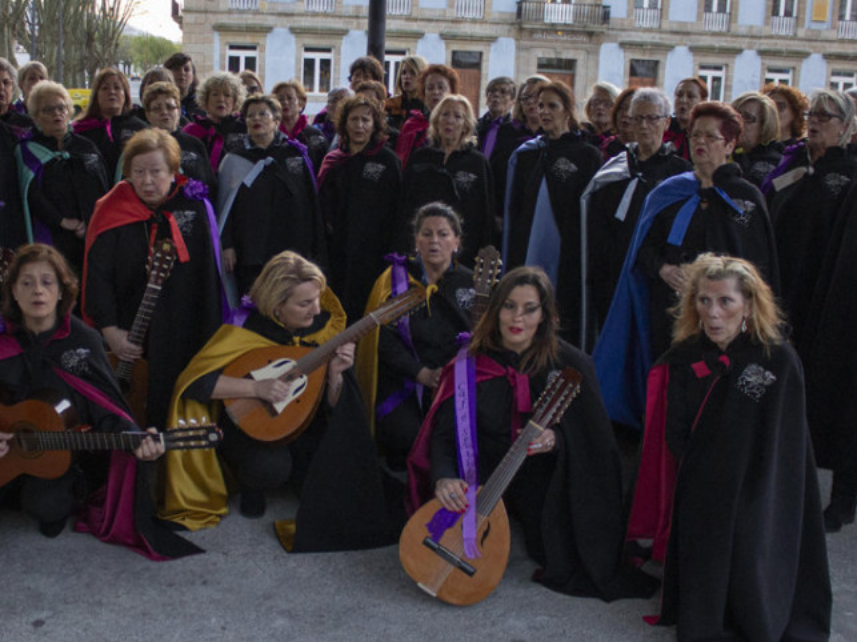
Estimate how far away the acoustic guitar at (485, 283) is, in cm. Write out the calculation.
Edges: (490, 245), (472, 331)
Real size ≈ 40.1 cm
Apparent size = √((490 - 472)² + (331 - 245)²) = 88 px
Focal length ≈ 990 px
Distance = focal length · real size / apparent size = 990 · 40.1 / 88 = 451.1 cm
